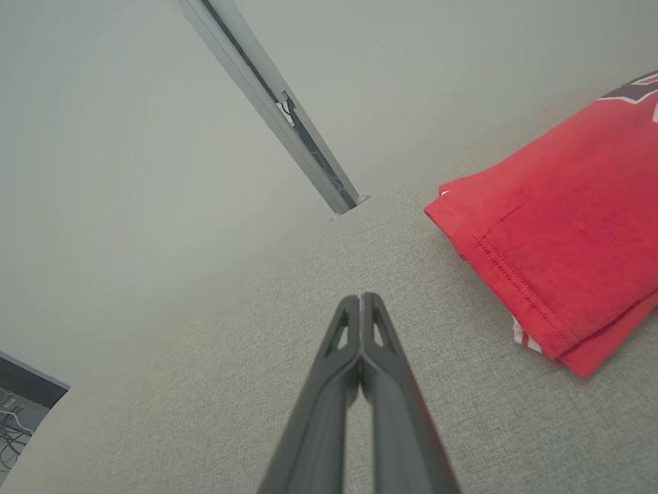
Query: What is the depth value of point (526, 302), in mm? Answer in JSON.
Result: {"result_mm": 176}
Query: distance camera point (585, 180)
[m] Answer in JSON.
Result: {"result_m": 0.189}
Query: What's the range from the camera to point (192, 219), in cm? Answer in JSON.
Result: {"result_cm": 78.4}
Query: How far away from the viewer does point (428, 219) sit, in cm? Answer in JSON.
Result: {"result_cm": 34.1}
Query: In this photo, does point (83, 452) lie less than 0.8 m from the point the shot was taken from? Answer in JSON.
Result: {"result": true}
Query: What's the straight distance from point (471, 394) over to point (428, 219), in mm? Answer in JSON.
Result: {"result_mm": 192}
